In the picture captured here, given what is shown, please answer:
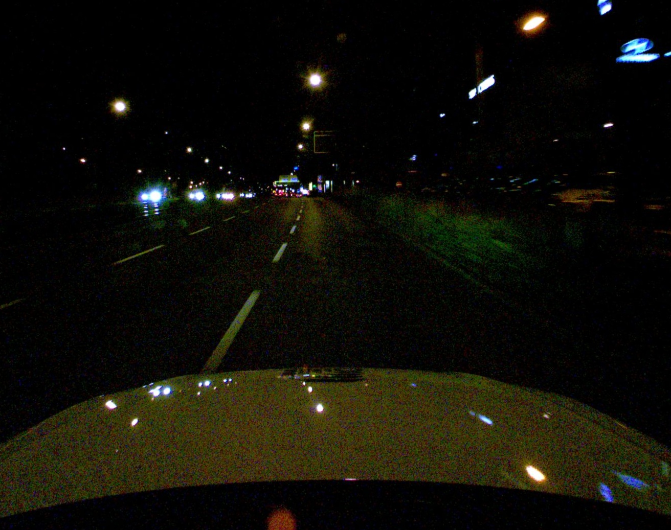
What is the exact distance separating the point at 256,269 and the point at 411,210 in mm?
9971

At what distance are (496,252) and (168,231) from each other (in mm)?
11784

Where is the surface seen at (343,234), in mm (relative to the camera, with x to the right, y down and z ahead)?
(229, -938, 15338)

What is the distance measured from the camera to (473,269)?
26.2 feet

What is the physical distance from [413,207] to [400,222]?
1.09 metres

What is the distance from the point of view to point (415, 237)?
13164mm

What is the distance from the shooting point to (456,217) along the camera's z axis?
36.2ft

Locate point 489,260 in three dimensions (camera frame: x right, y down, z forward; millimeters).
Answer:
(2406, -92, 7969)

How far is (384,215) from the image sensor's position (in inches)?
781

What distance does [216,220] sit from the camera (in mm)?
21012

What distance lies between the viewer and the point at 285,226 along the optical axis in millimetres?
18455

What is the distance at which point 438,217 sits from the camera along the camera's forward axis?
1274 centimetres

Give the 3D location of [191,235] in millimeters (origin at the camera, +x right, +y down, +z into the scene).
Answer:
(-4461, -890, 15164)

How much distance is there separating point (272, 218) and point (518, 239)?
15187mm

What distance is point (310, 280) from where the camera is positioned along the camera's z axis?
798 cm

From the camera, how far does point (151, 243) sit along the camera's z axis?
43.2ft

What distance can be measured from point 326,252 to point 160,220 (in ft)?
42.6
